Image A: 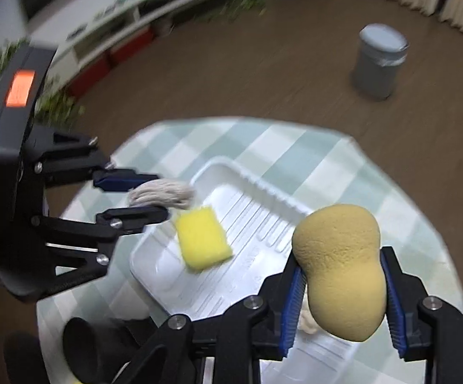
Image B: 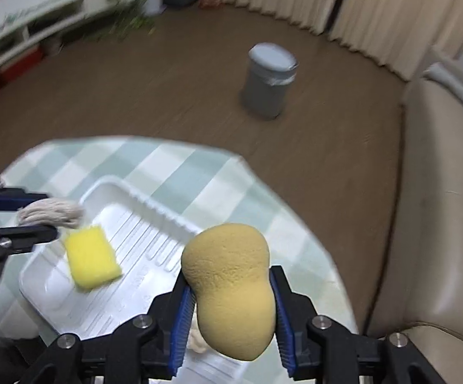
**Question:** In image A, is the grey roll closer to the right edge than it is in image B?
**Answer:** yes

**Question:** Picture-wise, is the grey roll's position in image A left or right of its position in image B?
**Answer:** right

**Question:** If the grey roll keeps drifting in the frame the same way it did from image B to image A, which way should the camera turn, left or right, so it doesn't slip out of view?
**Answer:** right

